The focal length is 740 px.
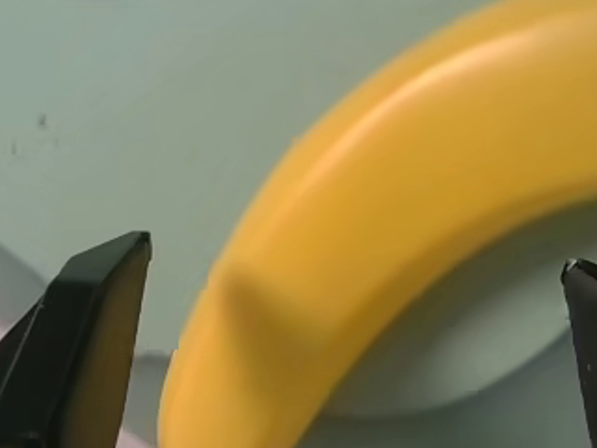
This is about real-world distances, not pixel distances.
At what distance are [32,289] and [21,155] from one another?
3.7cm

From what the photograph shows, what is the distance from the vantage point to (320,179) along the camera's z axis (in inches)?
4.72

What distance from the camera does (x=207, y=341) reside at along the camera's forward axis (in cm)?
13.6

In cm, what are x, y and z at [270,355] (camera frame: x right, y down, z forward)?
(-0.5, 2.4, 13.0)

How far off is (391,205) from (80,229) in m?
0.108

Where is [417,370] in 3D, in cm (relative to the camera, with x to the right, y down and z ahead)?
(2.5, 3.1, 15.5)

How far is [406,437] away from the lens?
0.525 ft

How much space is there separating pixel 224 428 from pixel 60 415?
5.9 centimetres

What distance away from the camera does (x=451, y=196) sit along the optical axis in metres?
0.113

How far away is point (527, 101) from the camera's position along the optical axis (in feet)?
0.345

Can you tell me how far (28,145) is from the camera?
0.202 m

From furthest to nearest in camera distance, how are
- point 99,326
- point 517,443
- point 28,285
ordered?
point 28,285 > point 517,443 > point 99,326

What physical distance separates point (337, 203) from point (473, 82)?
2.8cm

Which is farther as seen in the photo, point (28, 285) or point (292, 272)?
point (28, 285)

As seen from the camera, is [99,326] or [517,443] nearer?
[99,326]

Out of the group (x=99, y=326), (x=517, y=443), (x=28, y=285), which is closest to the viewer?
(x=99, y=326)

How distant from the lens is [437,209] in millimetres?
114

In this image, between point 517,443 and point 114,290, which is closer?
point 114,290

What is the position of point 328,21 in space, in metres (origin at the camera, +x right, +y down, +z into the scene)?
(0.006, -0.043, 0.157)

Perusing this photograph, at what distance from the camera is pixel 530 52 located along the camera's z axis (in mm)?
104

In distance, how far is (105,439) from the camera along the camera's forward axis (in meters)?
0.099

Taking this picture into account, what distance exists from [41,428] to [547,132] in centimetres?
7.7

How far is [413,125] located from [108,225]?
105mm
